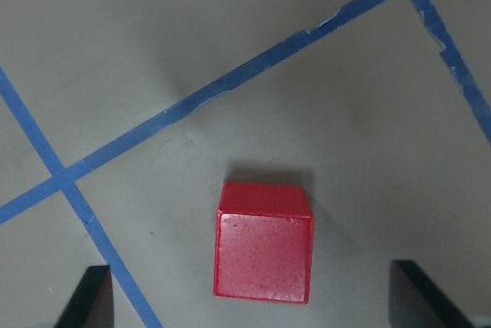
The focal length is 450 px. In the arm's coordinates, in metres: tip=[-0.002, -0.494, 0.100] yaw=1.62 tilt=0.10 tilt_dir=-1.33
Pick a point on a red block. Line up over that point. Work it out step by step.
Red block: at (265, 221)
Spot straight below the gripper: (250, 216)
Error right in the picture ≈ 0.007 m
Error up in the picture ≈ -0.002 m
Picture right, in the arm's axes = (cos(yaw), sin(yaw)) = (cos(1.62), sin(1.62)) = (-0.049, 0.999)
Picture up, in the arm's axes = (-sin(yaw), cos(yaw)) = (-0.999, -0.049)
Move = error right · picture right + error up · picture up = 0.007 · (-0.049, 0.999) + (-0.002) · (-0.999, -0.049) = (0.002, 0.007) m
New position = tip + move = (-0.002, -0.494) + (0.002, 0.007) = (0.000, -0.487) m
Length of the move = √(0.002² + 0.007²) = 0.007 m
Lined up before the move (within 0.02 m)? 0.007 < 0.02, so yes
